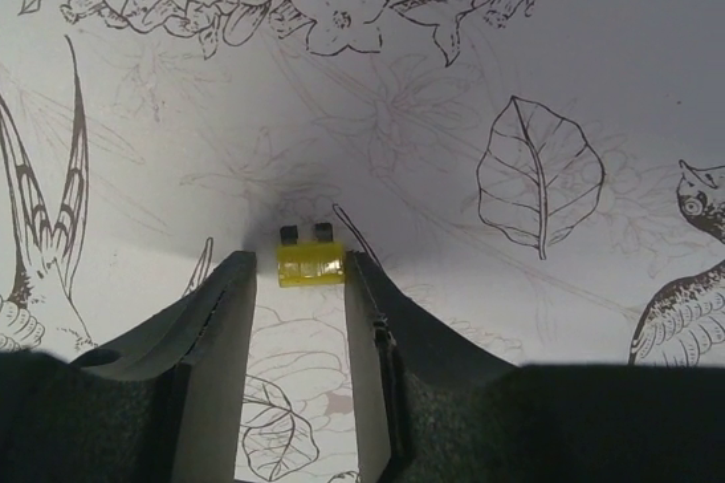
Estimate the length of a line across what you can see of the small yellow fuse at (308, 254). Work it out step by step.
Actual size ≈ 1.9 cm
Edges: (277, 256), (343, 252)
Size in the image = √((343 - 277)² + (256 - 252)²) = 66 px
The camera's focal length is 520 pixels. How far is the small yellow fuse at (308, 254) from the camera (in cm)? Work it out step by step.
Depth = focal length · actual size / size in the image = 520 · 1.9 / 66 = 15.0 cm
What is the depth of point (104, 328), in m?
0.167
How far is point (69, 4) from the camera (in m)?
0.118
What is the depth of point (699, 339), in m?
0.164
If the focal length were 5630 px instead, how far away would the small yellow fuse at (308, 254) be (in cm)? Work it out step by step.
Depth = focal length · actual size / size in the image = 5630 · 1.9 / 66 = 162.1 cm
